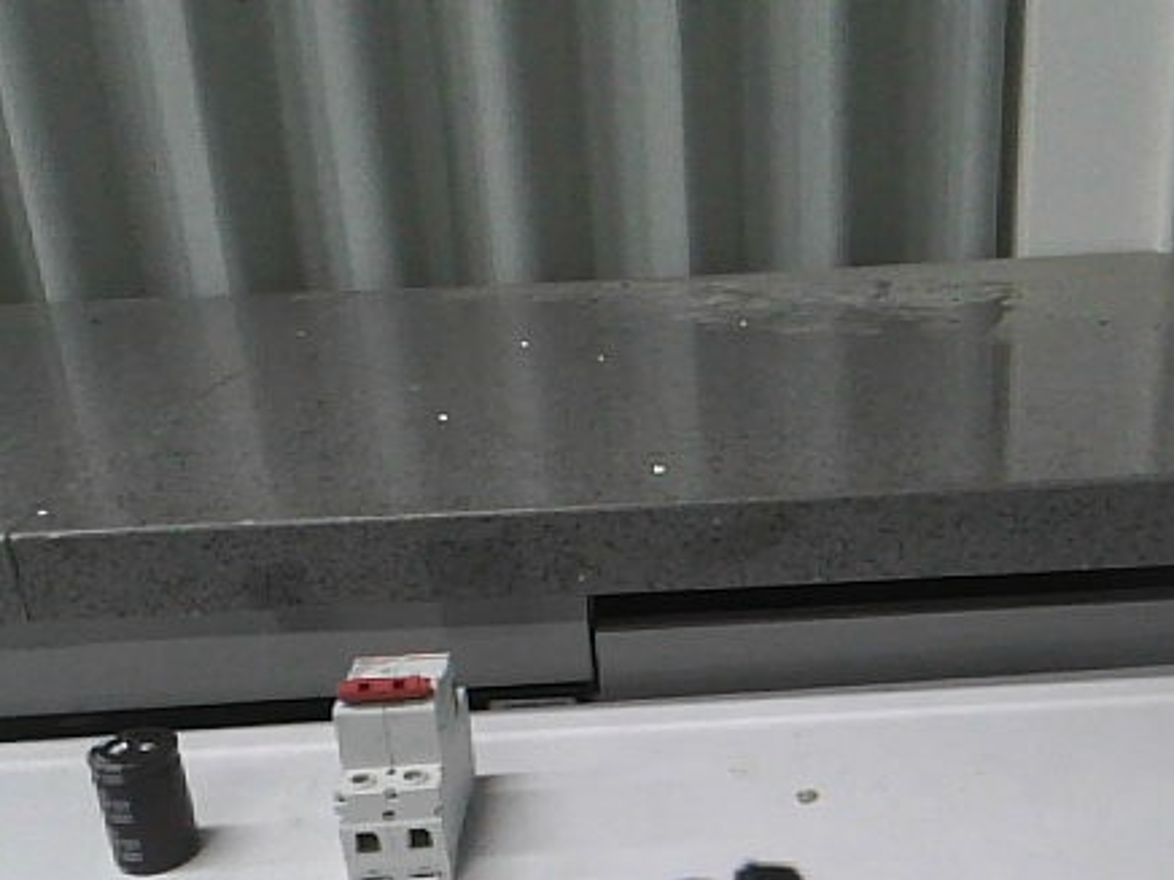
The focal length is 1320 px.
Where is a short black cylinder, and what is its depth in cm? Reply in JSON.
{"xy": [138, 779], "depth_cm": 47.0}
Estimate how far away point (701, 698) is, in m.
0.59
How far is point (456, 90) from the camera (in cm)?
101.1
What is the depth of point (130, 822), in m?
0.47
